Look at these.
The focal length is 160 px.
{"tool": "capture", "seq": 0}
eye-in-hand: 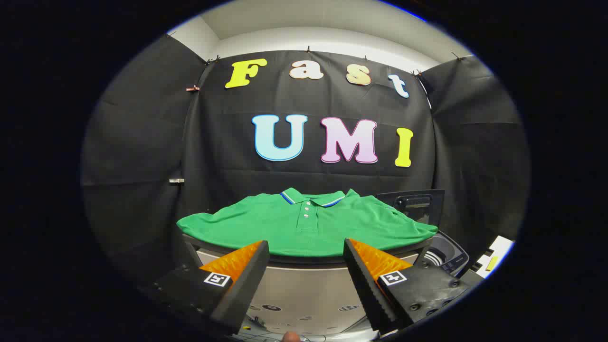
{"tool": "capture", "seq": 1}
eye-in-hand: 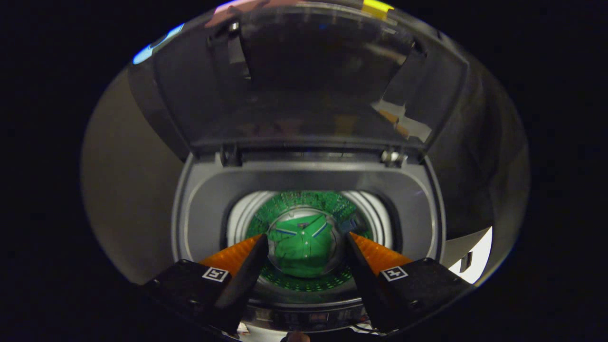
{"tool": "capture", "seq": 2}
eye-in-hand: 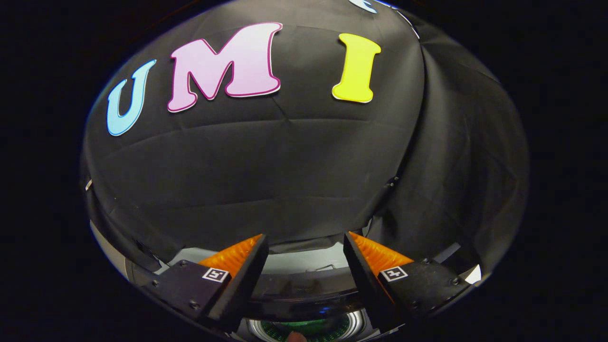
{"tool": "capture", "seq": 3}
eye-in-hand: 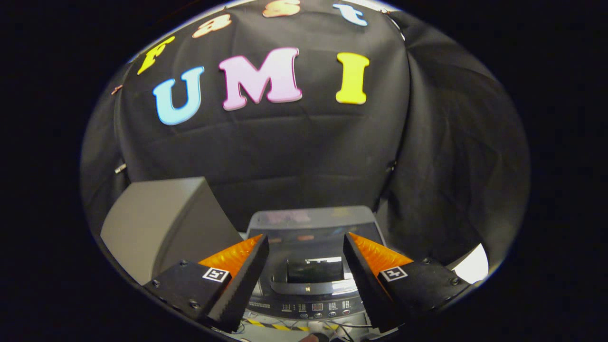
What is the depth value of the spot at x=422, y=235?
That's 24.6 inches.
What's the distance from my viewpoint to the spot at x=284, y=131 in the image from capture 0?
I'd estimate 33.8 inches.
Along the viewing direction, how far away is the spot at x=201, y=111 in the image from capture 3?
Maybe 20.7 inches.
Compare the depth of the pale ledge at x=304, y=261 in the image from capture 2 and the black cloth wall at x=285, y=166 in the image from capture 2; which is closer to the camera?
I'd say the black cloth wall.
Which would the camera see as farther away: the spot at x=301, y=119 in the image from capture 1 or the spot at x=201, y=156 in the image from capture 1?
Farther: the spot at x=201, y=156 in the image from capture 1
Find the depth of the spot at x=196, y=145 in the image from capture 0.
Somewhere near 32.4 inches.
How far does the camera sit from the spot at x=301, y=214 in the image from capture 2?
The camera is 25.3 inches from the spot at x=301, y=214 in the image from capture 2.
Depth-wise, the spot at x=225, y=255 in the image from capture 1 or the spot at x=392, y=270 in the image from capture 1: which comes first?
The spot at x=392, y=270 in the image from capture 1 is nearer the lens.
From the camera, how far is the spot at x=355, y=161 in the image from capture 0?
The depth is 35.4 inches.
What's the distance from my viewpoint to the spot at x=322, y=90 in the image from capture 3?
It's about 22.3 inches away.
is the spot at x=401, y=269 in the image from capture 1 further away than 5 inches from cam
No.
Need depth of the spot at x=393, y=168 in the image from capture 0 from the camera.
I'd say 36.0 inches.
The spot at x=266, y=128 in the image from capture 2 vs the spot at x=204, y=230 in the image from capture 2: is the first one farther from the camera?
No.
